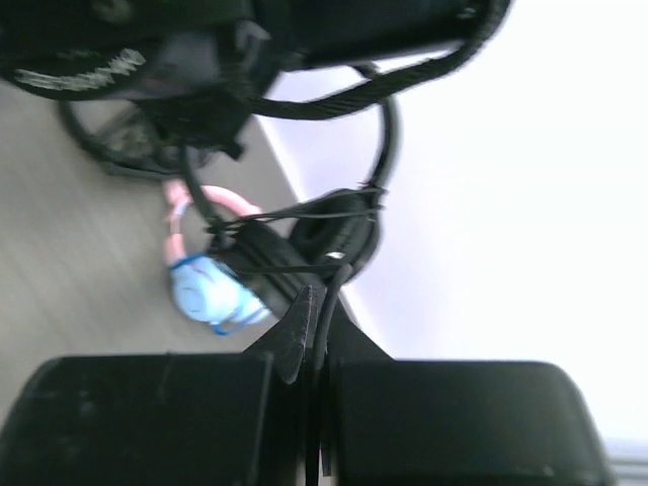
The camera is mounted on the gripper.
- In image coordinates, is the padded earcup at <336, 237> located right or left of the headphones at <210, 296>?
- Right
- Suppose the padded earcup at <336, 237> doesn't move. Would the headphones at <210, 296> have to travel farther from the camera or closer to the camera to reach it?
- Closer
